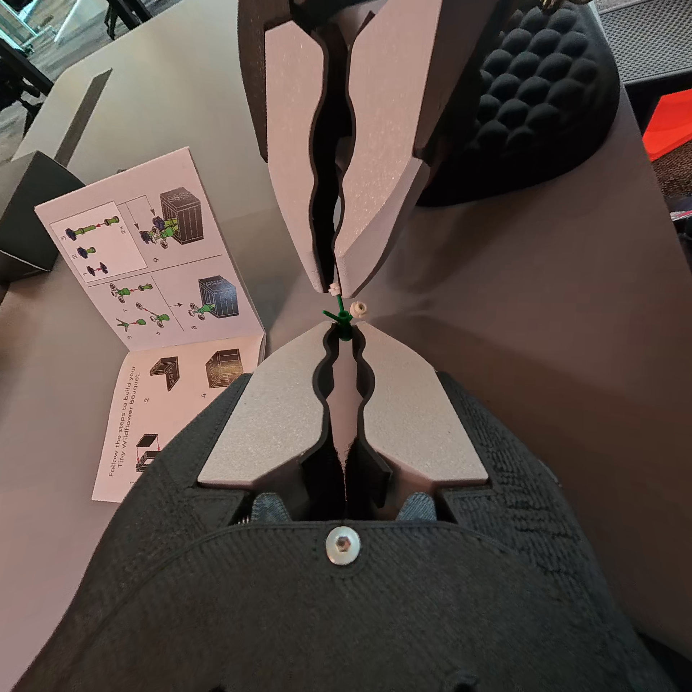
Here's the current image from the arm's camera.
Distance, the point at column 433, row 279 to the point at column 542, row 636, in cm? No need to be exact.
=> About 14 centimeters, straight-line.
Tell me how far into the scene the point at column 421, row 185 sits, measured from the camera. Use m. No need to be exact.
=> It's 0.10 meters away.
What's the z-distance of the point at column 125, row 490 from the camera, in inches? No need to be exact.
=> Looks like 7 inches.
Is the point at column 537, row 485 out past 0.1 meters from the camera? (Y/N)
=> N
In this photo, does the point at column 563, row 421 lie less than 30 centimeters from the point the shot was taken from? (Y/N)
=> Y
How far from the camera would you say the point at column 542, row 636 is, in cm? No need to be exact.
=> That's 4 centimeters.
